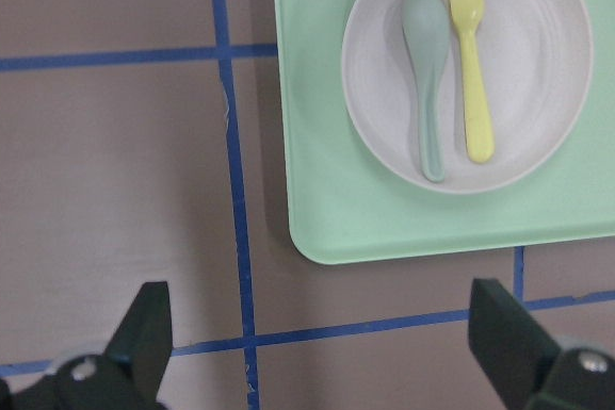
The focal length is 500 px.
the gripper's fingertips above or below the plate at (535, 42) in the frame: Below
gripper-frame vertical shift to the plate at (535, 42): Up: 94 millimeters
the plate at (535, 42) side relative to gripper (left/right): Right
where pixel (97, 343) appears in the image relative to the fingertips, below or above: Below
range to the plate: 393 millimeters
